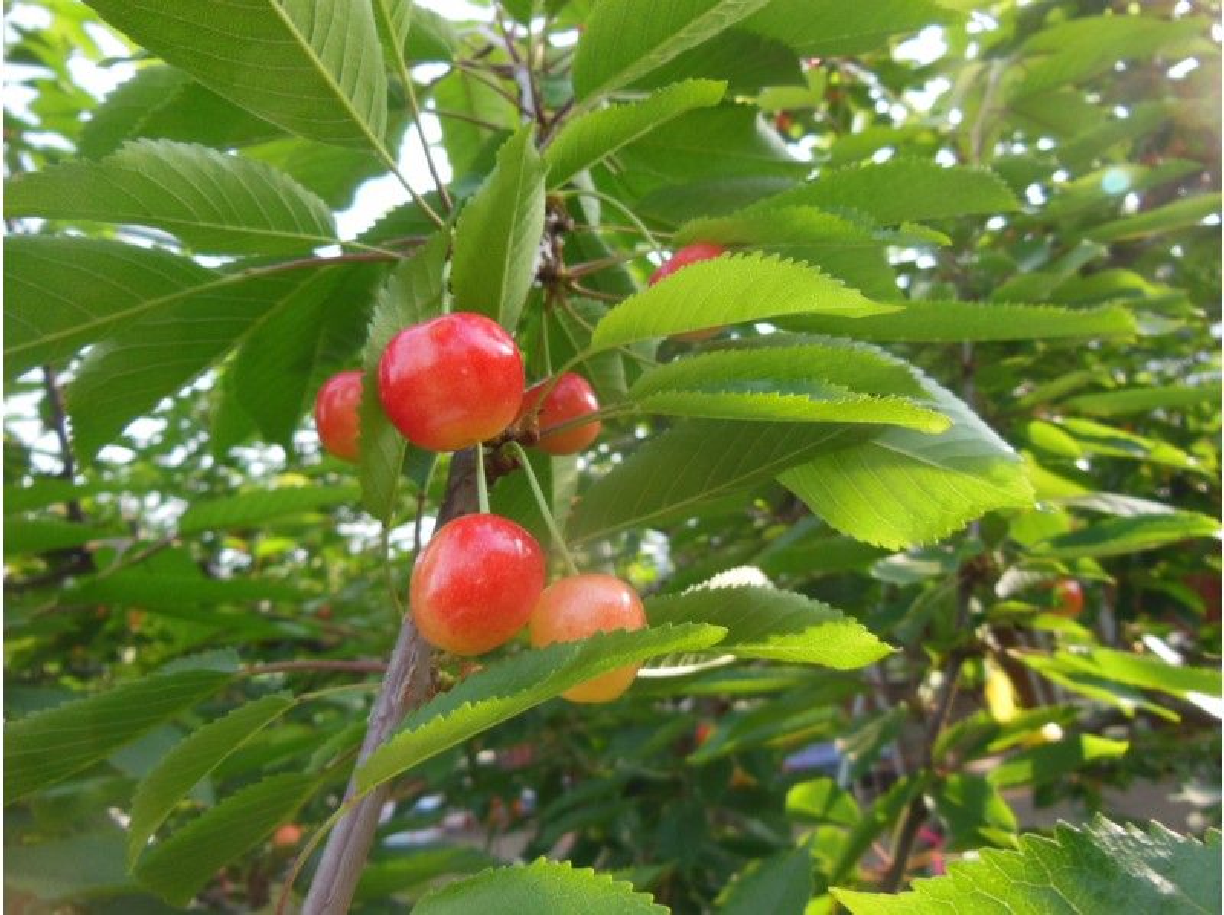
Do you think the green leaf at (522, 690) or the cluster of cherries at (485, 547) is closer to the camera? Reply in plain English. -> The green leaf is the nearer one.
Which of these is closer to the viewer: the spot at (17, 256) or the spot at (501, 560)? Reply in plain English. -> Should be the spot at (501, 560).
How far off is the cherry stem at (543, 505) from whoever took this picture in cm? Reply in plain English. -> It's about 27.2 cm away.
Guess how far the red cherry at (476, 583) is from the lens. I need it in cm. Reply in plain English. -> Around 25.2 cm.
Need the farther of the spot at (188, 176) and the spot at (562, 672) from the camera. Reply in plain English. -> That would be the spot at (188, 176).
How long would a straight line from the green leaf at (522, 690) to the cluster of cherries at (485, 547) be in cm? Reply in plain English. -> About 4.0 cm.
Next, the distance between the cherry stem at (543, 505) and the spot at (17, 256). I need it in cm. Reply in plain English. -> That's roughly 11.7 cm.
